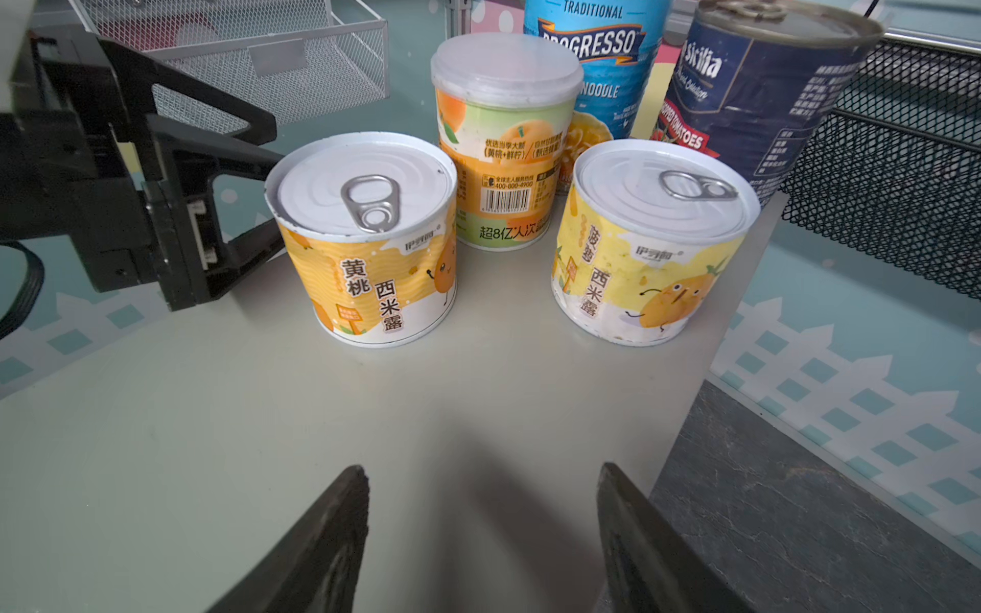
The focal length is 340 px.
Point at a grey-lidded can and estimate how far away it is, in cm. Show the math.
Location: (771, 58)
Edges: (687, 37), (824, 115)
Apparent size = √((824 - 687)² + (115 - 37)²) = 158 px
True size ≈ 6.9 cm
Distance from the camera = focal length · true size / apparent size = 340 · 6.9 / 158 = 14.8 cm
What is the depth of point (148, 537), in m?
0.111
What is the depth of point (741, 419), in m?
0.521
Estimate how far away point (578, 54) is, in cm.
19.0
